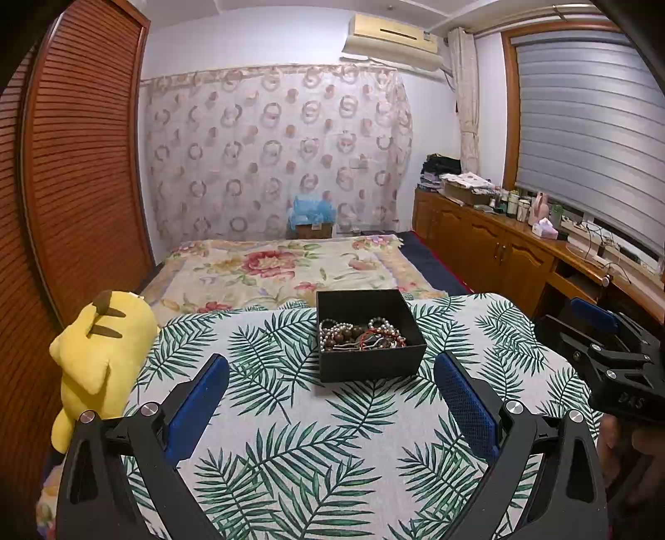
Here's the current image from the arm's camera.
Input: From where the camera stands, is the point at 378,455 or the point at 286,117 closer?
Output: The point at 378,455
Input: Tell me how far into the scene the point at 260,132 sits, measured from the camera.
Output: 1.74 m
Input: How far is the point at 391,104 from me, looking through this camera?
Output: 1.79 m
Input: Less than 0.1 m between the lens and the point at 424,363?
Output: No
